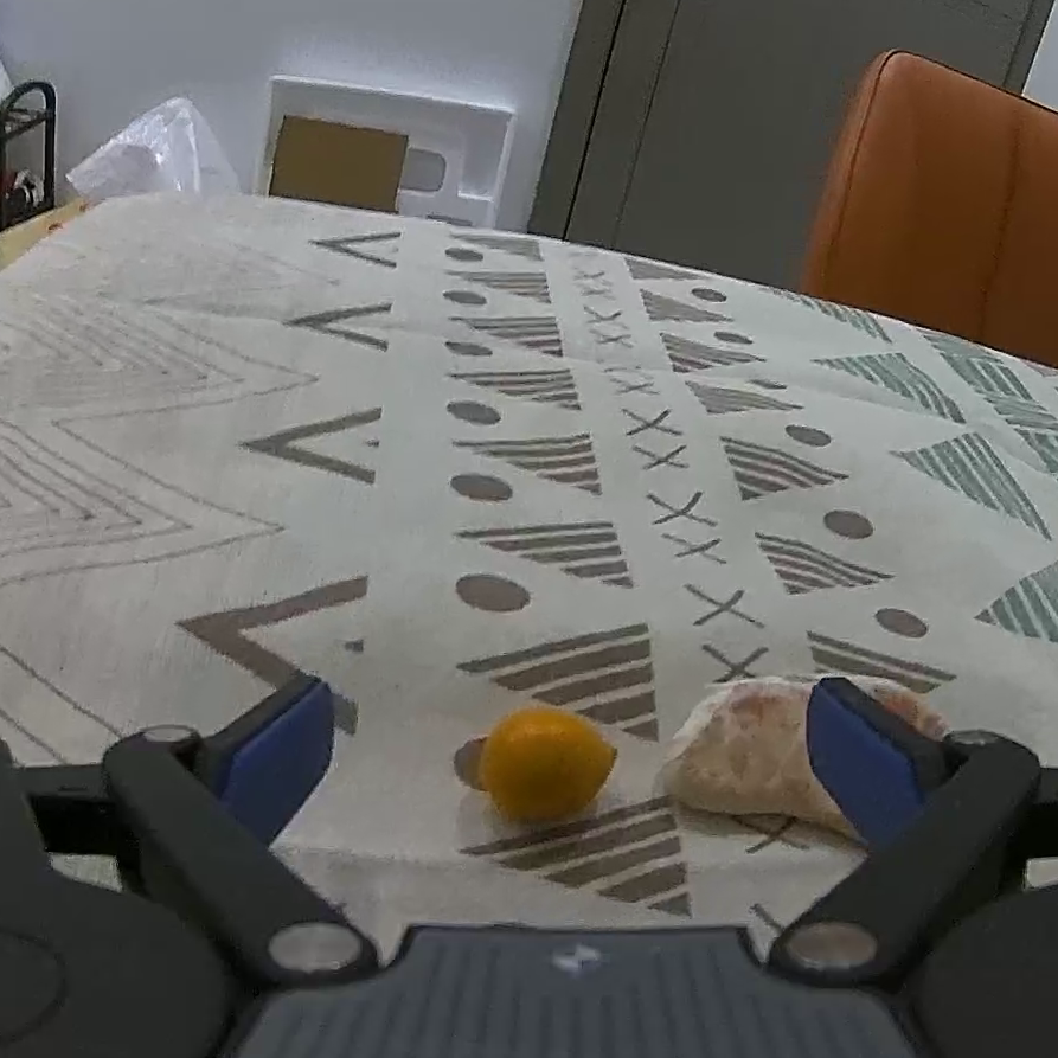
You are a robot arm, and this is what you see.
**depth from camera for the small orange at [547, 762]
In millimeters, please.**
Seen from the camera, the small orange at [547, 762] lies at a depth of 171 millimeters.

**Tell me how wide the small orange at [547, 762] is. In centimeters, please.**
In reality, the small orange at [547, 762] is 2.6 centimeters wide.

